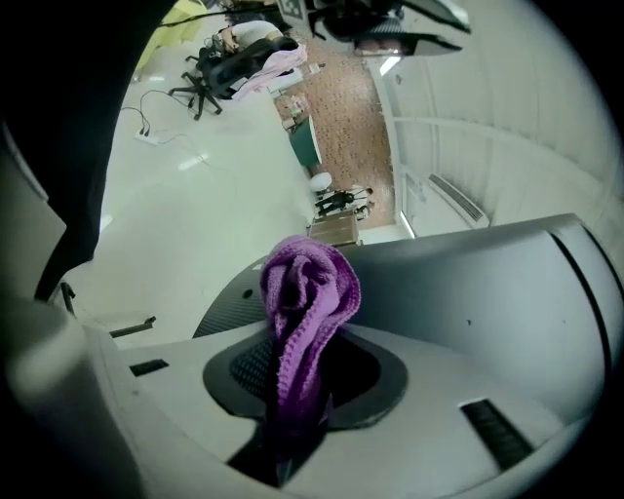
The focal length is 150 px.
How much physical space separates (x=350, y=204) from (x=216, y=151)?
115.61 inches

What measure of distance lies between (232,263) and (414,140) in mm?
3732

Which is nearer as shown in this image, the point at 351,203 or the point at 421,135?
the point at 421,135

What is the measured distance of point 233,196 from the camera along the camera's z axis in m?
1.33

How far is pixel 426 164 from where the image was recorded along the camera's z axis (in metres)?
2.16

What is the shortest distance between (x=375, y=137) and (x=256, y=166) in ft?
9.74

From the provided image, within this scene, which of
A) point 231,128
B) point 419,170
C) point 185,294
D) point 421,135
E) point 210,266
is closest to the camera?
point 185,294

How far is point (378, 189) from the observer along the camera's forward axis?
3.77 meters

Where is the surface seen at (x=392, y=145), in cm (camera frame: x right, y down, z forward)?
(196.6, -243.6, 283.1)

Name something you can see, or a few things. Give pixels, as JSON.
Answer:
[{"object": "cloth", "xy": [307, 291]}]

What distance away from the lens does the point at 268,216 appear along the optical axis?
186.4 centimetres

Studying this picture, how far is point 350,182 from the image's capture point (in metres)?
3.80

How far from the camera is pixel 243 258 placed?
1.36m

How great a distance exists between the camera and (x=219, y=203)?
1.17 m

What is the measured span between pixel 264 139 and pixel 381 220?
400.9 centimetres

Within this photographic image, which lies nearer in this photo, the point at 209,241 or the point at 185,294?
the point at 185,294

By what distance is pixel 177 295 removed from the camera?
736mm

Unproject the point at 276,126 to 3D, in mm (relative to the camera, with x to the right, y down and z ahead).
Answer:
(-661, -2406, 2393)
